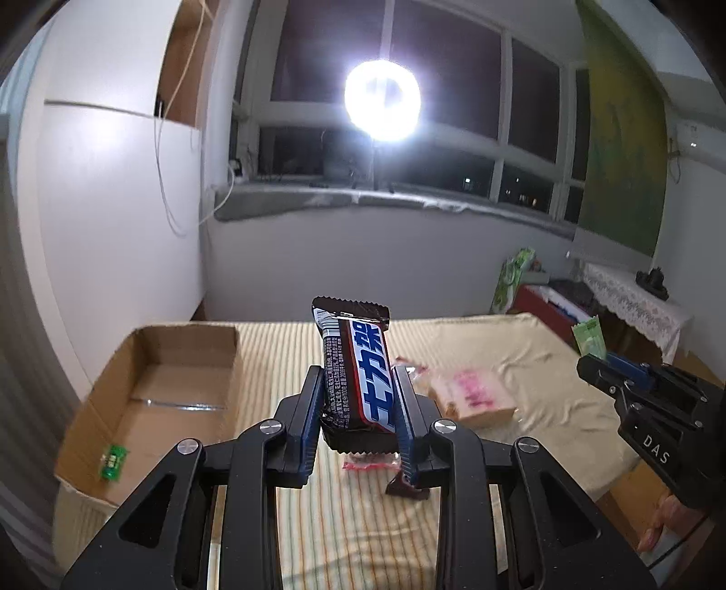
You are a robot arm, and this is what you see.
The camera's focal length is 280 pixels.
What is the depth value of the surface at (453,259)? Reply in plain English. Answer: The surface at (453,259) lies at roughly 96.0 centimetres from the camera.
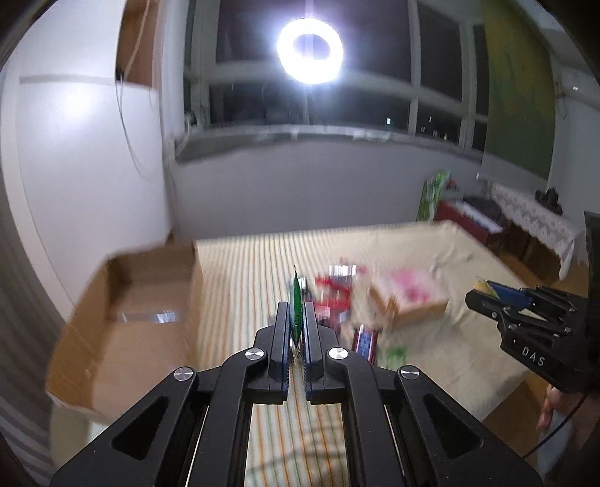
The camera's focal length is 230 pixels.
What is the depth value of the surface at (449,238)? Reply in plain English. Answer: The surface at (449,238) lies at roughly 45.7 centimetres from the camera.
